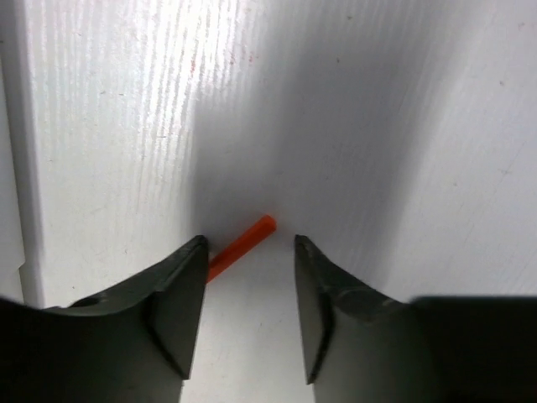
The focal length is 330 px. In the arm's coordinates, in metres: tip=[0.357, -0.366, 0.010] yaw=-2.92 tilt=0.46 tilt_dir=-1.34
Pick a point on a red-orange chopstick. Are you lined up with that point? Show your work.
Red-orange chopstick: at (265, 226)
Spot straight below the gripper: (250, 241)
Error right in the picture ≈ 0.007 m
Error up in the picture ≈ 0.010 m
Picture right, in the arm's axes = (cos(yaw), sin(yaw)) = (cos(-2.92), sin(-2.92)) = (-0.976, -0.220)
Picture up, in the arm's axes = (-sin(yaw), cos(yaw)) = (0.220, -0.976)
Move = error right × picture right + error up × picture up = 0.007 × (-0.976, -0.220) + 0.010 × (0.220, -0.976) = (-0.005, -0.011) m
Goal = tip + move = (0.357, -0.366) + (-0.005, -0.011) = (0.352, -0.377) m
Distance to move = √((-0.005)² + (-0.011)²) = 0.012 m
Lined up (within 0.02 m)? 0.012 < 0.02, so yes
